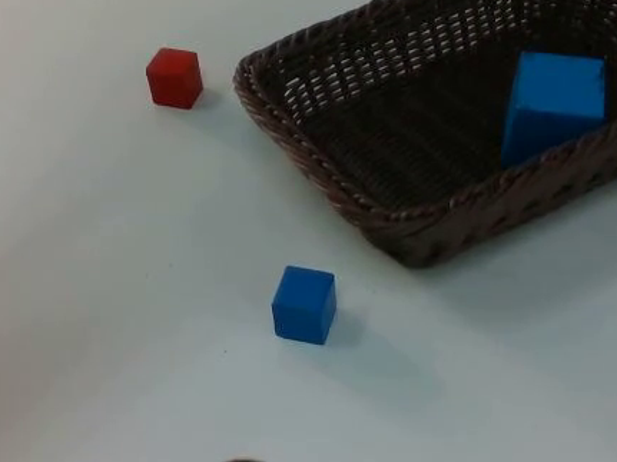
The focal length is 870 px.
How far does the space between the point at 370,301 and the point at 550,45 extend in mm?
264

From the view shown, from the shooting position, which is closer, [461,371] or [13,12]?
[461,371]

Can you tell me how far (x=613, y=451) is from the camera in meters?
0.43

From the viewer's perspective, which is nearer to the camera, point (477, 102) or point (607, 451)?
point (607, 451)

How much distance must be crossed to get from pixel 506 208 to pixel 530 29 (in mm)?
215

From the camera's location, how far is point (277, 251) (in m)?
0.53

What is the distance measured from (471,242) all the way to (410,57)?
163 millimetres

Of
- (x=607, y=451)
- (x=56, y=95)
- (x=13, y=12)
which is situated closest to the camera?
(x=607, y=451)

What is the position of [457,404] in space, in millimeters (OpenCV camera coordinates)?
(78, 91, 451)

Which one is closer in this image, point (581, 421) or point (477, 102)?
point (581, 421)

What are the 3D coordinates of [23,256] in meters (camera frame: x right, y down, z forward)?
(-0.175, 0.016, 0.538)

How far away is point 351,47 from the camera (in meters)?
0.58

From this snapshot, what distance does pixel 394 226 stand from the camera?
1.467 feet

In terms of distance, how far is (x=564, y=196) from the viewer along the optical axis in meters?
0.53

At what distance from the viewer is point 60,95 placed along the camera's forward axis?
2.125 feet

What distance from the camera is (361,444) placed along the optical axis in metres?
0.44

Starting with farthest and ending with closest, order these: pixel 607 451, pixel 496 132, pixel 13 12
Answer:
pixel 13 12
pixel 496 132
pixel 607 451

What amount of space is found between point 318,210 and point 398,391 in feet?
0.47

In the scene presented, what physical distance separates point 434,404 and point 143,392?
0.509ft

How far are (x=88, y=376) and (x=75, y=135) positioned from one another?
0.685 feet

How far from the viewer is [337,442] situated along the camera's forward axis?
1.440 ft

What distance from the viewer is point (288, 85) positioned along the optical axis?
57.1 centimetres

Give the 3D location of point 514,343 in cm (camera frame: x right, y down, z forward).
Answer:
(11.3, 6.2, 47.6)
